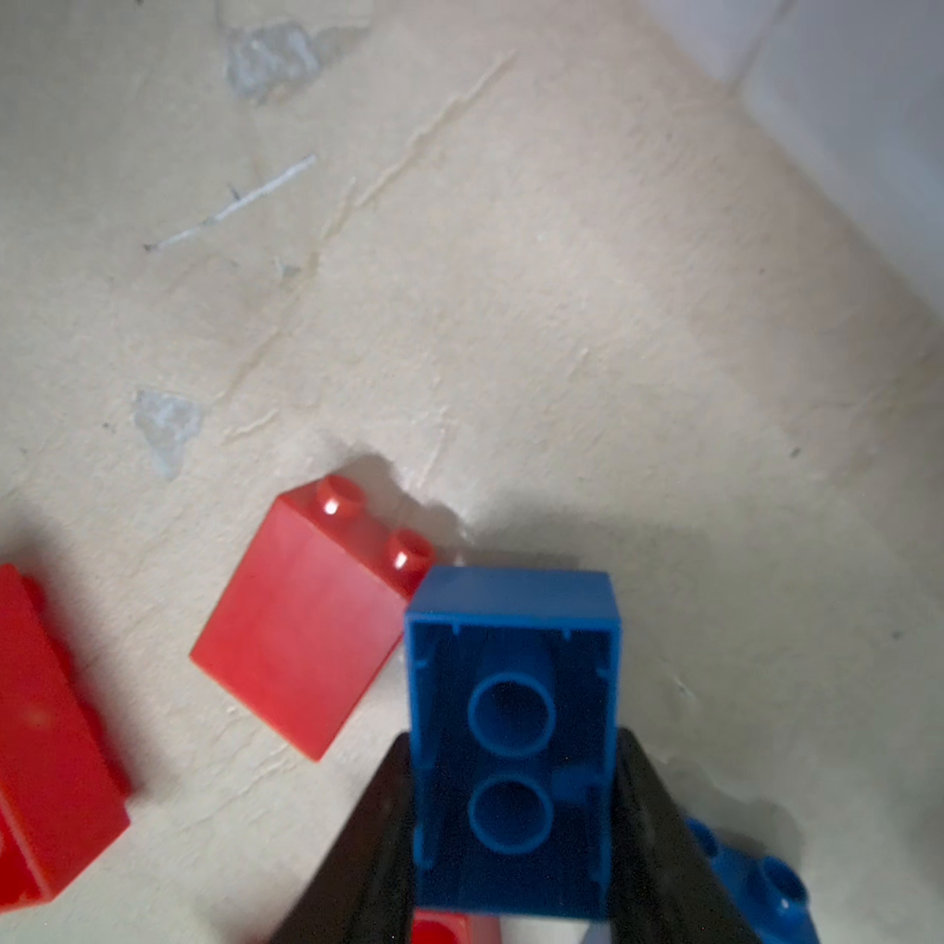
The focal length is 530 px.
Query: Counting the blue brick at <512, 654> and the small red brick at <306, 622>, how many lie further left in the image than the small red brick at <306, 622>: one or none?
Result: None.
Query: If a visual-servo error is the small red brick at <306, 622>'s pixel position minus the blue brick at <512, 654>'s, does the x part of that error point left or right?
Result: Left.
